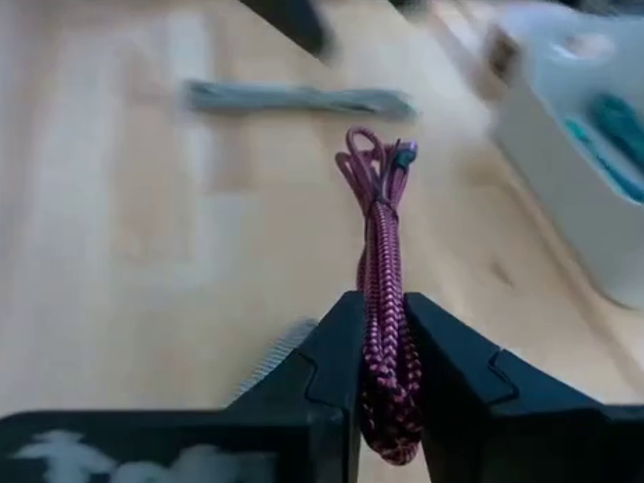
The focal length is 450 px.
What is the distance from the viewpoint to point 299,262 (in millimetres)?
253

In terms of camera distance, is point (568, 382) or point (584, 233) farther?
point (584, 233)

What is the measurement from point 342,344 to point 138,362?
161 mm

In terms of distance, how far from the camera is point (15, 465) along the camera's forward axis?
3.8 cm

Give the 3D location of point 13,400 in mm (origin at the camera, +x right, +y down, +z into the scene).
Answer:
(-128, 66, 194)

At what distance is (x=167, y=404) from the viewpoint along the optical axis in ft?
0.651

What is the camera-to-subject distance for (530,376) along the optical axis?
6.7 cm

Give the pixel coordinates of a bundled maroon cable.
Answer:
[383,291]

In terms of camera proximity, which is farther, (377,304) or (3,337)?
(3,337)

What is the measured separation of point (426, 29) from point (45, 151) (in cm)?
35.2

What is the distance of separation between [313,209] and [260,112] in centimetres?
10.0

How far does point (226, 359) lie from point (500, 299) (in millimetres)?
151

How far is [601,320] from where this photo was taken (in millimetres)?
247

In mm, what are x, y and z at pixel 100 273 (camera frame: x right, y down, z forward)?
(-112, 16, 236)

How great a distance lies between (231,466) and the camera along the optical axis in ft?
0.120

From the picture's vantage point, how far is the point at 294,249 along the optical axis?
25.8 centimetres

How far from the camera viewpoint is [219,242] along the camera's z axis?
256 mm

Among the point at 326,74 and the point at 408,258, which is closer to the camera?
the point at 408,258
